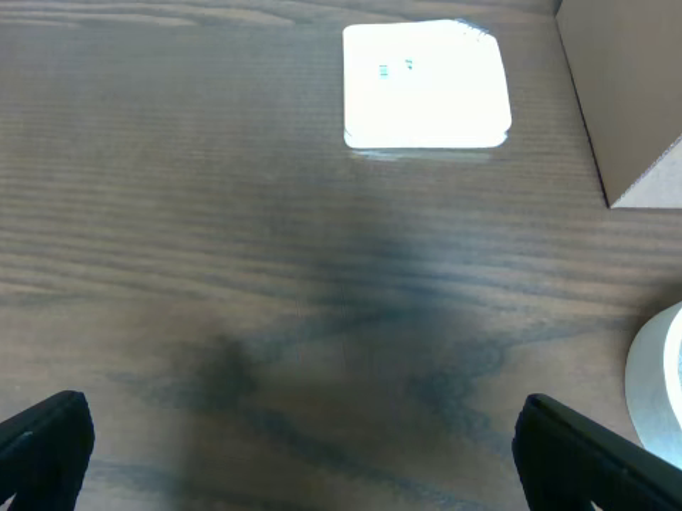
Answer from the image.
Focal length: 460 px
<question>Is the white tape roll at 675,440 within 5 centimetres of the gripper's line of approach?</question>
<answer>no</answer>
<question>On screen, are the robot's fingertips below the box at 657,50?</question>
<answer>yes</answer>
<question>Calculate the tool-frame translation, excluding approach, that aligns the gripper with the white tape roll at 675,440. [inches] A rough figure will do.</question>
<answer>right 5 inches, down 2 inches</answer>
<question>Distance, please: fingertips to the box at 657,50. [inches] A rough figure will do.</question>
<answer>approx. 8 inches</answer>
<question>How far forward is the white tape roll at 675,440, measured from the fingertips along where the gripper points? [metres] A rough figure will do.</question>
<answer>approx. 0.04 metres</answer>
